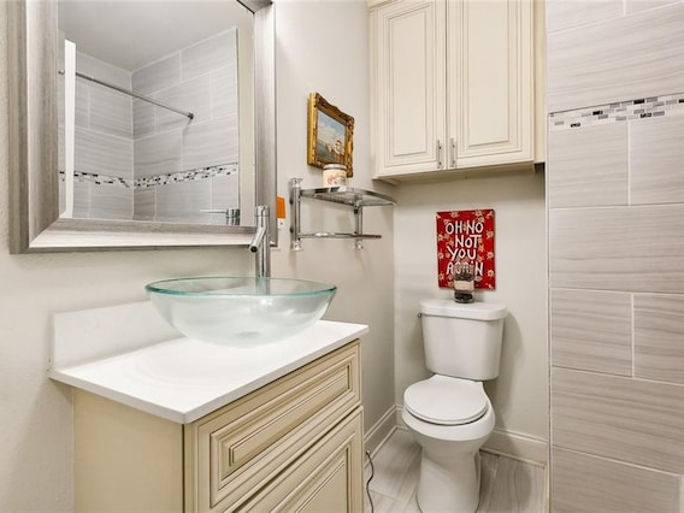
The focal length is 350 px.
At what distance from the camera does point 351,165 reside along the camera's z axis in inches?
63.6

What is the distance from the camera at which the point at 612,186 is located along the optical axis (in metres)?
1.14

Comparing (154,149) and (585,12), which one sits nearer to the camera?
(154,149)

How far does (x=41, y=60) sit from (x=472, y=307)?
1.66 meters

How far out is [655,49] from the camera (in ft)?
3.56

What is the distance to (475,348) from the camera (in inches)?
64.5

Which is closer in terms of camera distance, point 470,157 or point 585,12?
point 585,12

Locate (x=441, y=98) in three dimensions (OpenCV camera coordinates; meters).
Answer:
(0.48, -0.76, 1.67)

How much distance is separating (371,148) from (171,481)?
64.6 inches

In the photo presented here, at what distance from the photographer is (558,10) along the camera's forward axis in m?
1.22

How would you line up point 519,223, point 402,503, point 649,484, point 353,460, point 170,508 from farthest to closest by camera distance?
point 519,223, point 402,503, point 649,484, point 353,460, point 170,508

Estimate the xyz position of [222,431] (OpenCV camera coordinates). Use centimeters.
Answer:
(-18, 26, 54)

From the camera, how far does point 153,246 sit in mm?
810

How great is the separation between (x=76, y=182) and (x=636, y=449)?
1.72 meters

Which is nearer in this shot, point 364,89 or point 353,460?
point 353,460

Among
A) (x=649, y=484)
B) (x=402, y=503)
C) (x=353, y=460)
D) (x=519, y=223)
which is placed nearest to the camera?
(x=353, y=460)

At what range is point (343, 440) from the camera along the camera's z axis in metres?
0.81

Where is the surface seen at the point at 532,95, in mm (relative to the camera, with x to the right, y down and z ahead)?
(812, -684, 1475)

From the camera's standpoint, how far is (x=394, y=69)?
179cm

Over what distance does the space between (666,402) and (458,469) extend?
731 millimetres

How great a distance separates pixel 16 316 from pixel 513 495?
1.81 metres

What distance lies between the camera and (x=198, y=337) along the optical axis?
694 mm

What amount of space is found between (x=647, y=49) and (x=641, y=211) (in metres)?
0.52
